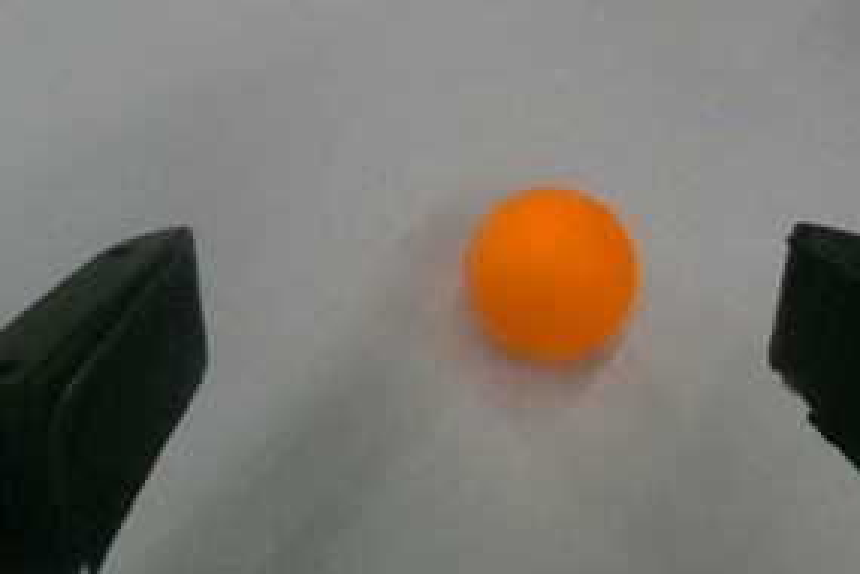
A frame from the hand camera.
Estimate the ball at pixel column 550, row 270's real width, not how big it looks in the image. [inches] Somewhere near 1.5 inches.
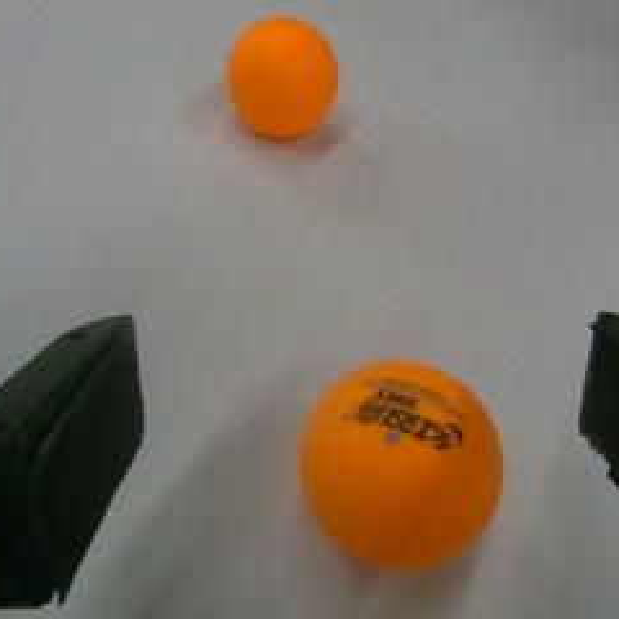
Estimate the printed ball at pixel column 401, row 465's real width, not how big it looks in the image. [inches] Somewhere near 1.4 inches.
